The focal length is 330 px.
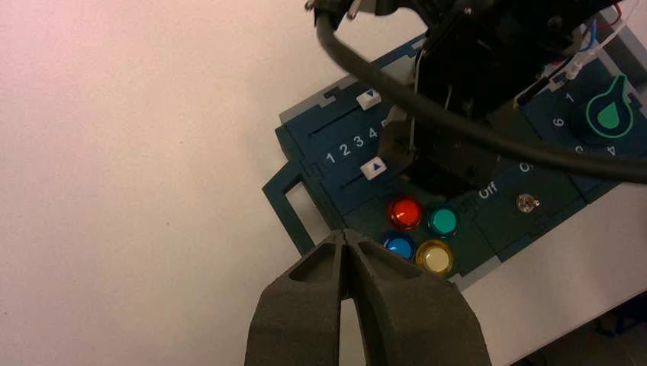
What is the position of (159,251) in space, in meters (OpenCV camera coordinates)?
(-0.181, 0.075, 0.367)

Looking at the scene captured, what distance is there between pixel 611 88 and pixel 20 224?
2.035ft

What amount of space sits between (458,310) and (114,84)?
451 millimetres

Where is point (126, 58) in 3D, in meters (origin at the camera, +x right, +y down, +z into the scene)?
(-0.239, -0.154, 0.399)

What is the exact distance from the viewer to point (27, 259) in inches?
14.24

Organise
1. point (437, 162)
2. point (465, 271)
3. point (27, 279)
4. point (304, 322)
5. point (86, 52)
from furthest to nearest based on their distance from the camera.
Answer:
1. point (86, 52)
2. point (27, 279)
3. point (465, 271)
4. point (437, 162)
5. point (304, 322)

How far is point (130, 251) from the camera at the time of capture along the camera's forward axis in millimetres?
366

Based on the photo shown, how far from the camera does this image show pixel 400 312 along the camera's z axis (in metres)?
0.073

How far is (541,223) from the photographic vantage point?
295mm

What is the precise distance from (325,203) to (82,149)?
30.1 centimetres

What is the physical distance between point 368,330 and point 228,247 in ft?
0.948

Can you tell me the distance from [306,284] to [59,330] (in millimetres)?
406

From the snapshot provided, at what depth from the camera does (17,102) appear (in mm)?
387

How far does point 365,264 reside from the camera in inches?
3.90

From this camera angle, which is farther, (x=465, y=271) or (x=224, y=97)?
(x=224, y=97)

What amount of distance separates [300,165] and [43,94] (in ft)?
1.108

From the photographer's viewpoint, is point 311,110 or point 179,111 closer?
point 311,110

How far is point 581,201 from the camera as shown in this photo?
0.984 ft

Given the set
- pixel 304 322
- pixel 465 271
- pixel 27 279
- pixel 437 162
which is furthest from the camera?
pixel 27 279

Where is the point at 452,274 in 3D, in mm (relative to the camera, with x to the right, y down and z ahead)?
(114, 78, 287)

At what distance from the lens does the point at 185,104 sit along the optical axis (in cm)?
39.3

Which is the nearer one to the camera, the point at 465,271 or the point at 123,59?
the point at 465,271

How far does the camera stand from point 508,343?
0.362m
